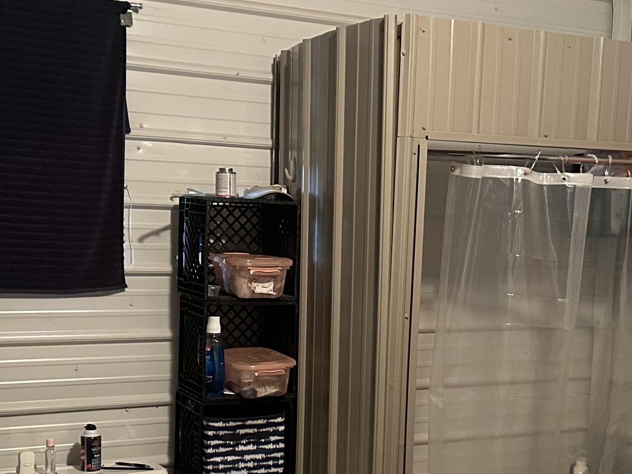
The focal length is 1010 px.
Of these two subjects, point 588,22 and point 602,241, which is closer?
point 602,241

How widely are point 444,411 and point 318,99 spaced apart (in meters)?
1.11

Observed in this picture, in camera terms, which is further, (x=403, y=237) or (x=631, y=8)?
(x=631, y=8)

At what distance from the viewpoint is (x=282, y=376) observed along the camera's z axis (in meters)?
3.37

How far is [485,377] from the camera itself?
3.28 m

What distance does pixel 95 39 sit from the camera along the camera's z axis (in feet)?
11.2

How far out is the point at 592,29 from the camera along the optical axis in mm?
4345

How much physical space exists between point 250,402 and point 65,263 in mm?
779

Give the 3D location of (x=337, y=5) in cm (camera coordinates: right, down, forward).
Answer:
(8, -85, 383)

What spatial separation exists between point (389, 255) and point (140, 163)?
101 centimetres

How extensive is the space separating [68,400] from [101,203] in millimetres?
687

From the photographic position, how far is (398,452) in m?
3.08

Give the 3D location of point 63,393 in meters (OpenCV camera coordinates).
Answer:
(-0.87, 0.54, 3.44)

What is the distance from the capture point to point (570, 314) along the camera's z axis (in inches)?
132

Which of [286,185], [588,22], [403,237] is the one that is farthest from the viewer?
[588,22]

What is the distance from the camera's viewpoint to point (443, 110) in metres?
3.10

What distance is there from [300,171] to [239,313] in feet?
1.81

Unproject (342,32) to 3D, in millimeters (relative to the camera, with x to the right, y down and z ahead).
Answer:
(83, -634, 3231)

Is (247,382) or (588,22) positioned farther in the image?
(588,22)

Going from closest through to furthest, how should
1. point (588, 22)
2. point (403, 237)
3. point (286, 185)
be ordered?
1. point (403, 237)
2. point (286, 185)
3. point (588, 22)

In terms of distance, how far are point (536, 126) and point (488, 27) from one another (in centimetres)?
35

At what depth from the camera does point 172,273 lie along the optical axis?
3.58 meters

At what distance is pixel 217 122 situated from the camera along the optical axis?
364cm
